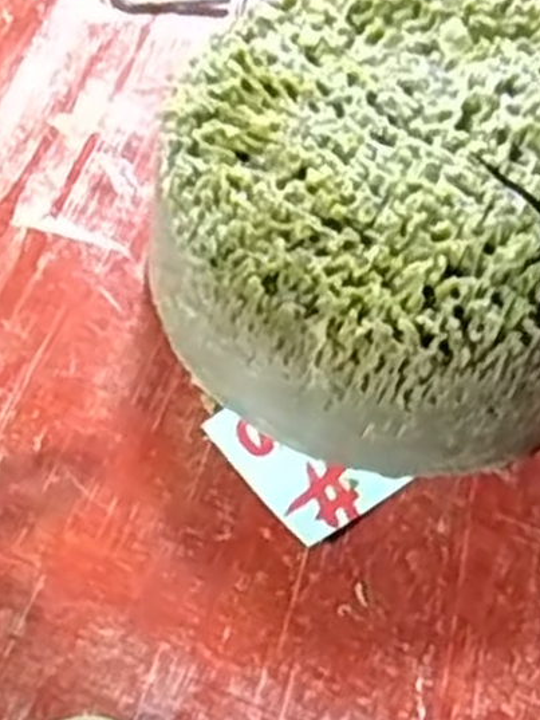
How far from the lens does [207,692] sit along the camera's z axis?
0.192m

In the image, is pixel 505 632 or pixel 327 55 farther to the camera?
pixel 327 55

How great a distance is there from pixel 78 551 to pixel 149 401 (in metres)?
0.037

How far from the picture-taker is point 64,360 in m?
0.230

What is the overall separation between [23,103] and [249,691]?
16.1cm

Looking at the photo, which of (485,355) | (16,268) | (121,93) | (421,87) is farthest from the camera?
(121,93)

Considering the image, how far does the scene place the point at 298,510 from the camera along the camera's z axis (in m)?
0.209

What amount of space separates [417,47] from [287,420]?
81 mm

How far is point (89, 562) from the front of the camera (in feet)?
0.676

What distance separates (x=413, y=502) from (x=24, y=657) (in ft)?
0.274

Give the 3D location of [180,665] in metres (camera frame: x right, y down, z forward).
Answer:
(-0.017, 0.059, 0.194)

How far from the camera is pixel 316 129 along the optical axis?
20.4 cm

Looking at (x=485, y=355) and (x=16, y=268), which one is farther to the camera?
(x=16, y=268)

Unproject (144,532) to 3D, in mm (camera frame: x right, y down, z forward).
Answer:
(-26, 36, 209)

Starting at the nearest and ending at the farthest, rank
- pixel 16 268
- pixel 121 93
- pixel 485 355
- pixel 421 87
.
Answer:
pixel 485 355 → pixel 421 87 → pixel 16 268 → pixel 121 93

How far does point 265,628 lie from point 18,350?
0.085 meters

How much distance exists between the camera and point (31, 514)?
0.694 ft

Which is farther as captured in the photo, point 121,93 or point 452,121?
point 121,93

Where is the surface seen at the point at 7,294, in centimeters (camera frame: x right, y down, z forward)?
(-6.0, -1.5, 23.9)

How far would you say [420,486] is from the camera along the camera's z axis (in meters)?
0.211

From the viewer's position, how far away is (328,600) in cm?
20.0

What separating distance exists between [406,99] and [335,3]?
0.033 meters

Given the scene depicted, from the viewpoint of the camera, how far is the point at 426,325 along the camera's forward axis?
0.184 meters
